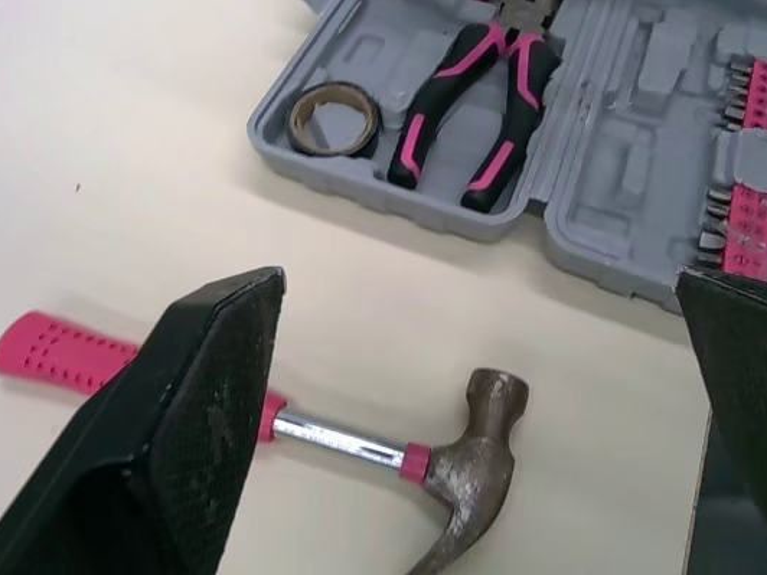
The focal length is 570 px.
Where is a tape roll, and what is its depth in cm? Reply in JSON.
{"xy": [326, 92], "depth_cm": 25.3}
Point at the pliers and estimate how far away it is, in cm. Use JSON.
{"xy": [515, 35], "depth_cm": 27.7}
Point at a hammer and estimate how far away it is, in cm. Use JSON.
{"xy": [467, 473], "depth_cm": 17.4}
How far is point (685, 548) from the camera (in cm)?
18.0
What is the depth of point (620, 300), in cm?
22.1
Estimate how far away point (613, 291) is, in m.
0.223
